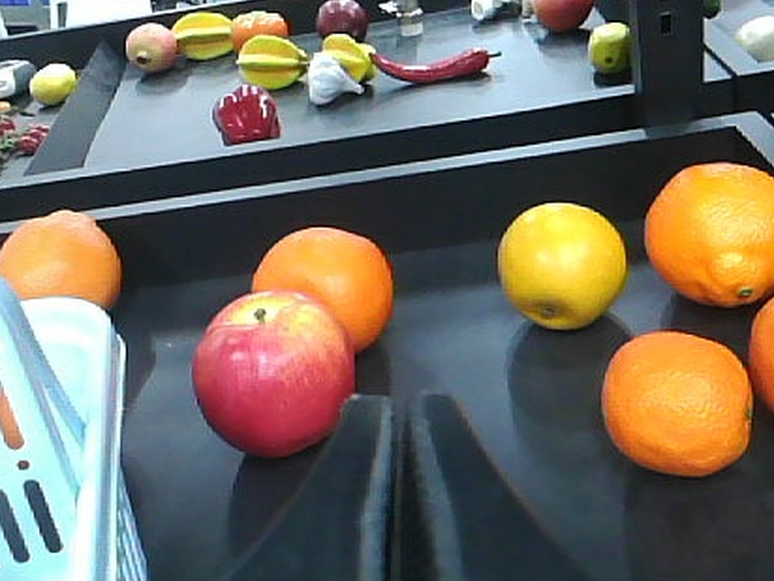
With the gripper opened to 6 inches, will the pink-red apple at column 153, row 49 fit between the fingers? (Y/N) Y
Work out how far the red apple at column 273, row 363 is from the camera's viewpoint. 20.6 inches
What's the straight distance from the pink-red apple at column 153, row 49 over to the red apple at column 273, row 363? 40.7 inches
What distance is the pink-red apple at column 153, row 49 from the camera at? 56.5 inches
